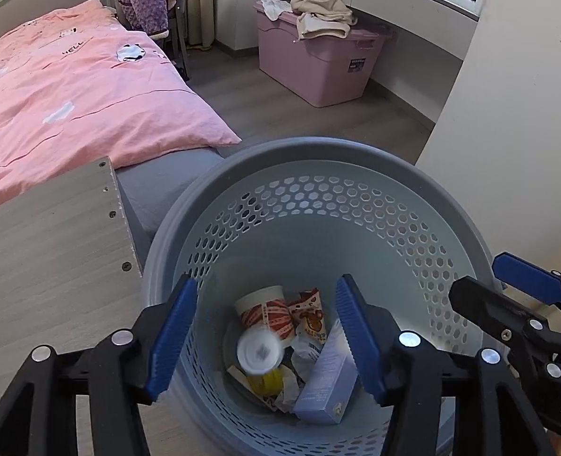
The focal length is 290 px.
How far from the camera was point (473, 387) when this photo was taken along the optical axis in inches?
2.28

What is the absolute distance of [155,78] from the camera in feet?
1.79

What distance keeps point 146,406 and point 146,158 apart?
0.38m

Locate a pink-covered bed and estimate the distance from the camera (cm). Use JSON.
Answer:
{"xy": [29, 101], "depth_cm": 45.0}

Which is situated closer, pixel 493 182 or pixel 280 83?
pixel 493 182

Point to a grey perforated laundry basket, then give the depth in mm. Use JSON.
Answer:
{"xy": [359, 195], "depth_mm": 275}

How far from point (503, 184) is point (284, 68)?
1263 mm

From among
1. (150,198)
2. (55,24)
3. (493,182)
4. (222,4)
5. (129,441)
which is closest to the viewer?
(129,441)

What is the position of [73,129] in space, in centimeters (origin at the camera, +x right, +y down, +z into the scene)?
(-36.2, -16.9, 39.3)

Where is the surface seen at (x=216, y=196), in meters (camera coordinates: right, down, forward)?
(-0.046, -0.023, 0.206)

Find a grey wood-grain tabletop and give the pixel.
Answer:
(5, 252)

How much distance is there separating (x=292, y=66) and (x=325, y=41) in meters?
0.31

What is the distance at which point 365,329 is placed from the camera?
85 millimetres

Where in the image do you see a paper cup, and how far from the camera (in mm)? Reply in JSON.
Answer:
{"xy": [265, 311], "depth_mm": 350}

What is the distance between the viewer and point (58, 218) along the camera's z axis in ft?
0.67

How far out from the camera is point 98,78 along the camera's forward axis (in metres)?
0.51

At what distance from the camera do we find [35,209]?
0.20 meters

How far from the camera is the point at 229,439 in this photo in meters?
0.11

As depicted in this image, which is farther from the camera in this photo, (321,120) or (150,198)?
(321,120)

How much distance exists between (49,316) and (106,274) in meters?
0.06

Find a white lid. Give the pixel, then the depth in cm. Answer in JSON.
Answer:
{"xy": [259, 350], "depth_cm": 32.3}

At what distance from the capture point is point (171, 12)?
3.574 ft

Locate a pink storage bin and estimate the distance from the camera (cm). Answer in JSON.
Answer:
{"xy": [317, 68], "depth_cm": 126.7}
